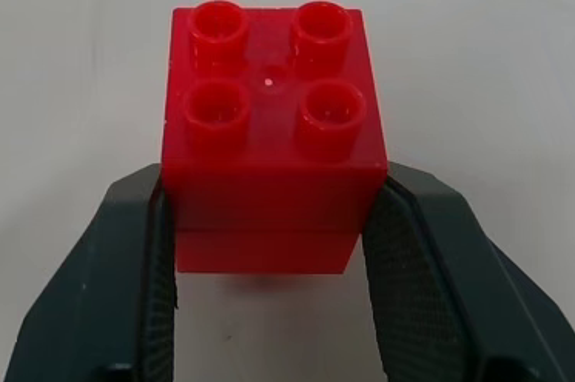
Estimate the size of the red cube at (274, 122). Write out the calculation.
True span ≈ 4.2 cm
Edge pixels: (274, 8), (274, 273)
Apparent span = 273 − 8 = 265 px
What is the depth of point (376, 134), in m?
0.08
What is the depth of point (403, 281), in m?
0.07
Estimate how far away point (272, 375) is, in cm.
8.7
